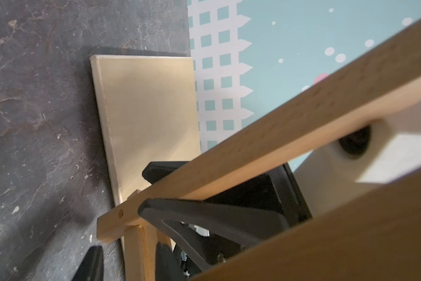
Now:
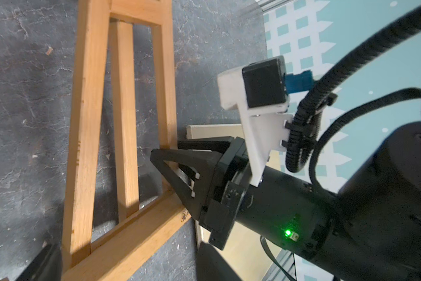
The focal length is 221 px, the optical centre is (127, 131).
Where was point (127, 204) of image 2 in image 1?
moved
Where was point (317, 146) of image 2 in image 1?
moved
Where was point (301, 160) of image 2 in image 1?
moved
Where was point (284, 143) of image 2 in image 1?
moved
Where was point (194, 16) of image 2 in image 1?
out of view
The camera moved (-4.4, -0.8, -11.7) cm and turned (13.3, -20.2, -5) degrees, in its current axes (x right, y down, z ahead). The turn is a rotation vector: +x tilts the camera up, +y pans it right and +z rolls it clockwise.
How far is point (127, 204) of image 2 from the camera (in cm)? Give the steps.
In image 1: it moved, so can't triangulate
Depth ≈ 21.1 cm
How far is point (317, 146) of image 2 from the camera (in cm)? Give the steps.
In image 1: it moved, so can't triangulate
Depth ≈ 17.1 cm
